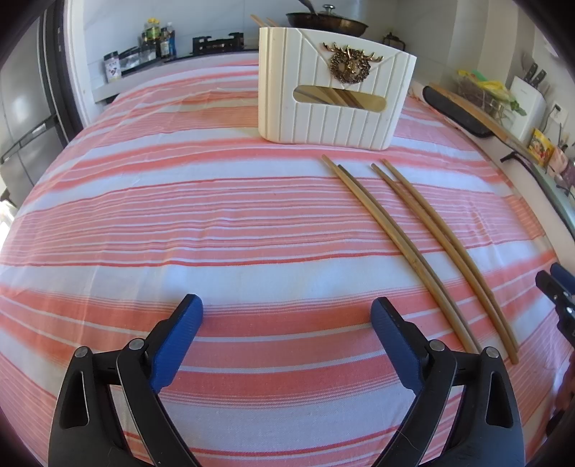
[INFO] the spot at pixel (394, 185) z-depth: 18.4 centimeters
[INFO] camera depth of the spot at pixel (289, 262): 13.4 centimeters
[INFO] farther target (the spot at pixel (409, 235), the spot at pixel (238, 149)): The spot at pixel (238, 149)
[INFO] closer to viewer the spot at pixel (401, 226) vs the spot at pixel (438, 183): The spot at pixel (401, 226)
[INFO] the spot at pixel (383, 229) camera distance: 15.6 centimeters
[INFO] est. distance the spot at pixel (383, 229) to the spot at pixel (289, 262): 7.8 centimeters
